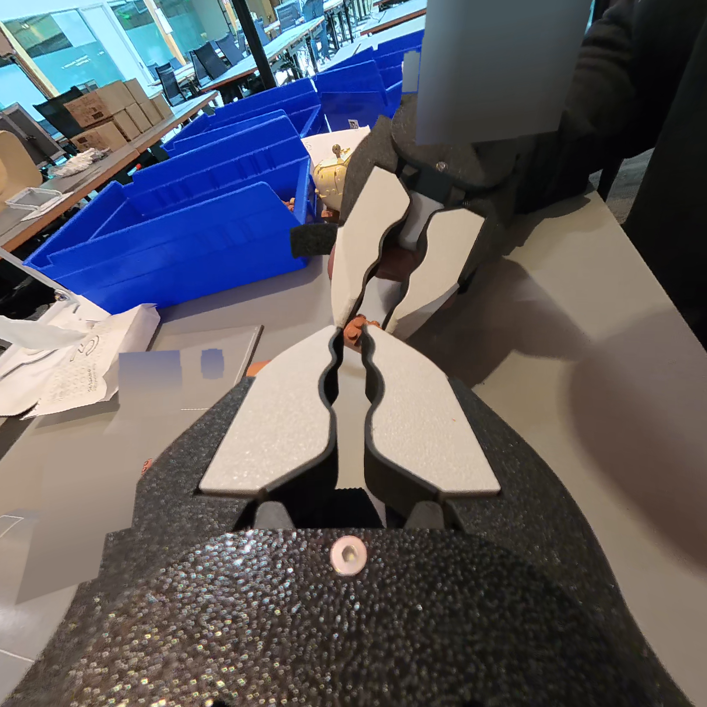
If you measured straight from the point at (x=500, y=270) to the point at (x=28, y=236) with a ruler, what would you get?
roughly 1864 millimeters
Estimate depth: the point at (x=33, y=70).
roughly 4227 millimeters
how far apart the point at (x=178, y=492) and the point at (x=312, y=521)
roughly 133 millimeters
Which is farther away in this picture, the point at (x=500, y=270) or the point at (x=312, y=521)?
the point at (x=500, y=270)
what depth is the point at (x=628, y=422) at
roughly 164 millimeters
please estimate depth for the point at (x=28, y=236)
roughly 1264 millimeters
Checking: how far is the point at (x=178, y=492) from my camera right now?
roughly 62 millimeters
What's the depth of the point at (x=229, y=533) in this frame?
roughly 55 millimeters
